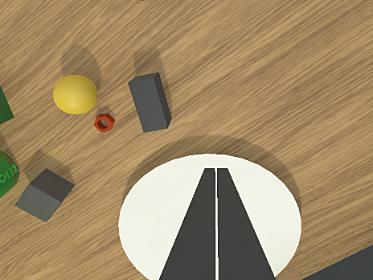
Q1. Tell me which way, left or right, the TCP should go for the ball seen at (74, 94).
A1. left

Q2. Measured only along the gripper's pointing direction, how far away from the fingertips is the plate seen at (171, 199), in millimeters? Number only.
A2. 168

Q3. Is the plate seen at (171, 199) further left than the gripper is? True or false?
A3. True.

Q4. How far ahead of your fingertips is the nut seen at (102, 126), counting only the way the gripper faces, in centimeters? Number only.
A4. 17.0

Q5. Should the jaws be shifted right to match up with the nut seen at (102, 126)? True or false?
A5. False.

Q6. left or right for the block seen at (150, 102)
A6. left

